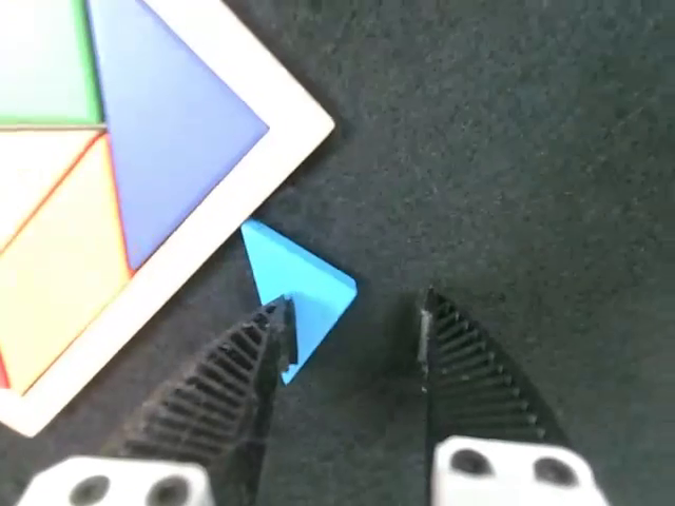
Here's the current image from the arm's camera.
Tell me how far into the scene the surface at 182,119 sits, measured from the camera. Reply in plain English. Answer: Along the camera's viewing axis, the surface at 182,119 is 10.5 centimeters out.
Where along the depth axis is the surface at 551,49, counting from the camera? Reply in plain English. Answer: Along the camera's viewing axis, the surface at 551,49 is 11.2 centimeters out.
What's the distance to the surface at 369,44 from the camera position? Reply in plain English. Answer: Seen from the camera, the surface at 369,44 lies at a depth of 10.9 centimeters.
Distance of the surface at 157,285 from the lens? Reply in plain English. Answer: The surface at 157,285 appears at a camera distance of 11.9 centimeters.
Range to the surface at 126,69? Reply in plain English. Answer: From the look of it, the surface at 126,69 is 10.2 centimeters from the camera.
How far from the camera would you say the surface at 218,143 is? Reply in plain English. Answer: The camera's distance to the surface at 218,143 comes out to 10.6 centimeters.
